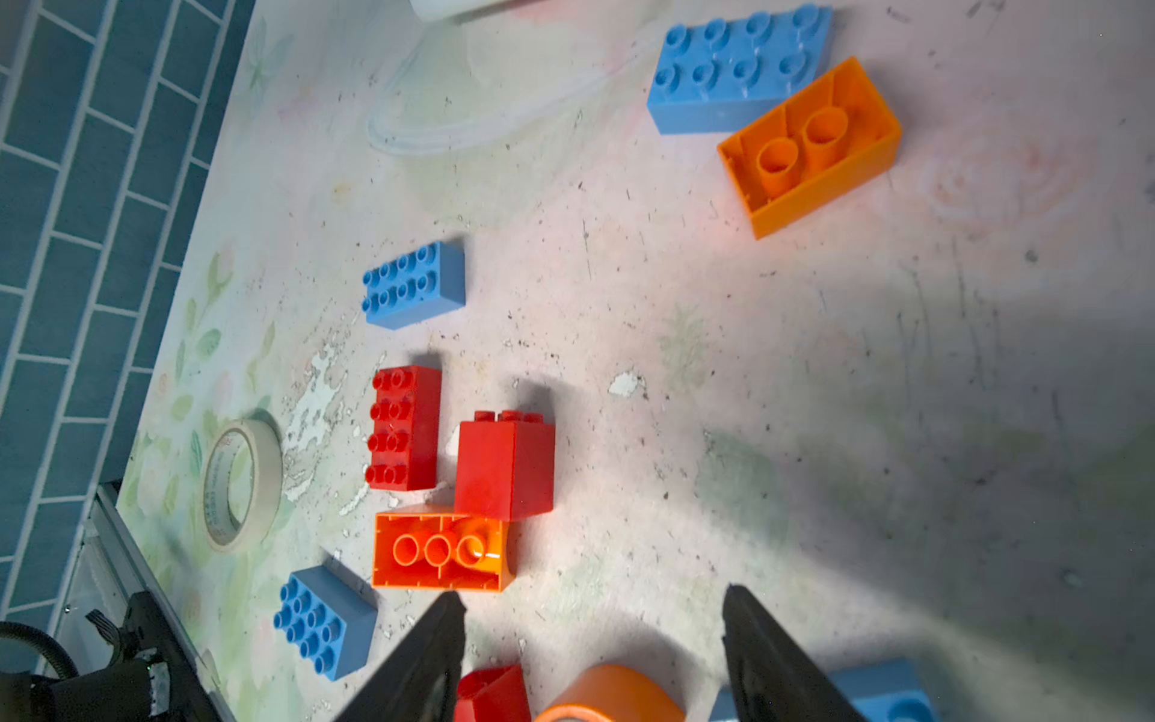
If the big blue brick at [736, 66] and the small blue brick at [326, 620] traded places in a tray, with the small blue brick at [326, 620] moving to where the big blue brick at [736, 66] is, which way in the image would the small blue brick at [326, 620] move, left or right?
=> right
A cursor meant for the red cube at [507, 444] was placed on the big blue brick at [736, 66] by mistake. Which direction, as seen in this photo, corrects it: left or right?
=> left
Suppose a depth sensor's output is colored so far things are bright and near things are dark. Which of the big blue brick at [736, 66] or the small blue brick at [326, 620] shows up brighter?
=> the small blue brick
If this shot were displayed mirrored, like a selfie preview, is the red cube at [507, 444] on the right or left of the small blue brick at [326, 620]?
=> left
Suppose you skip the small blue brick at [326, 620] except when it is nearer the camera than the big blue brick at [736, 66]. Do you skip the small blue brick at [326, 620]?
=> yes
